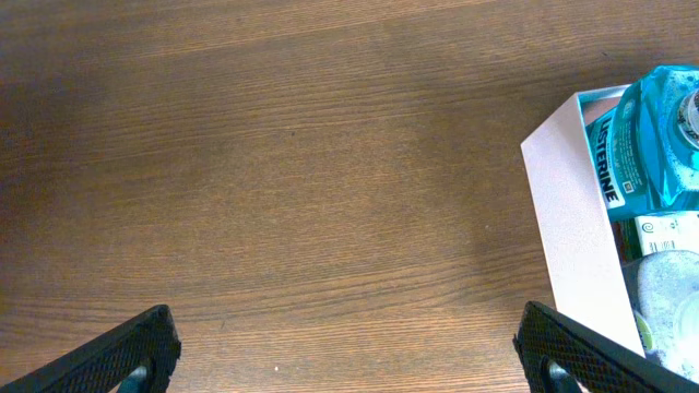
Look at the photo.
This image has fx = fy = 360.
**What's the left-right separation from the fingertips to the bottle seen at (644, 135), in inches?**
Right by 6.0 in

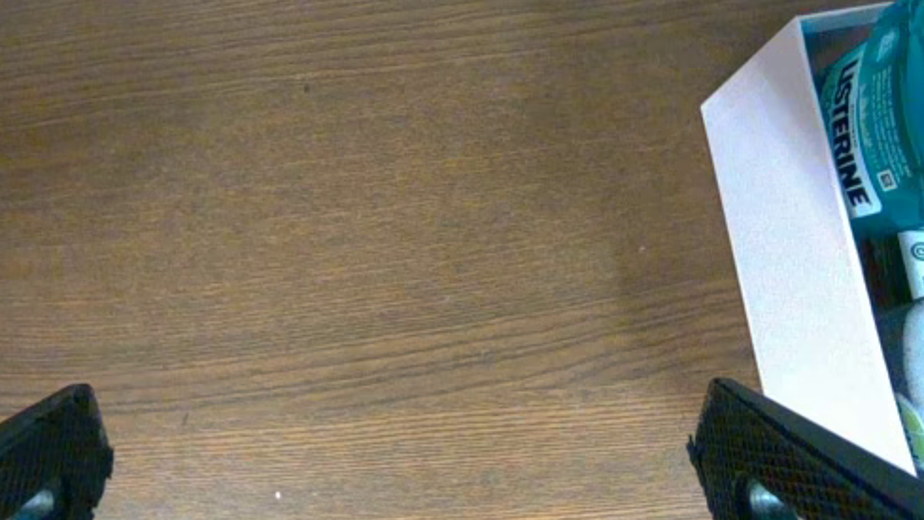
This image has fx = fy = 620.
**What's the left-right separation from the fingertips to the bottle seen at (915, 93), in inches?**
Right by 6.0 in

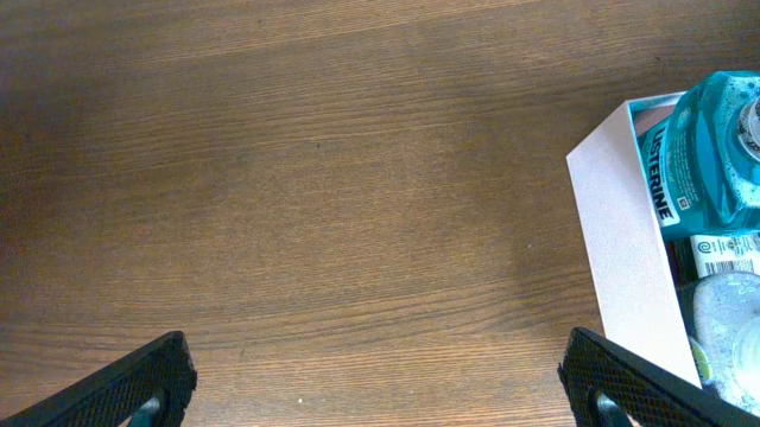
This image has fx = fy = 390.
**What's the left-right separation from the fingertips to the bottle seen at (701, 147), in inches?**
Right by 6.0 in

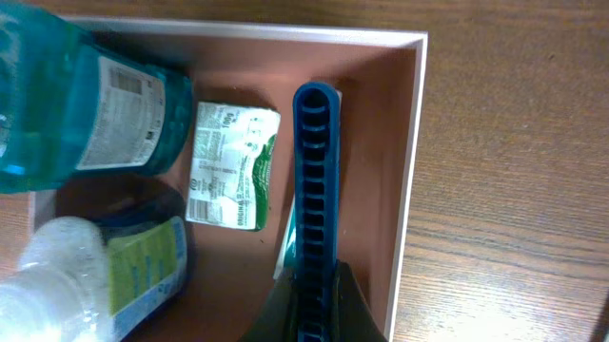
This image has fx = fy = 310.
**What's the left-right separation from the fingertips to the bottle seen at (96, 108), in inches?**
Left by 3.9 in

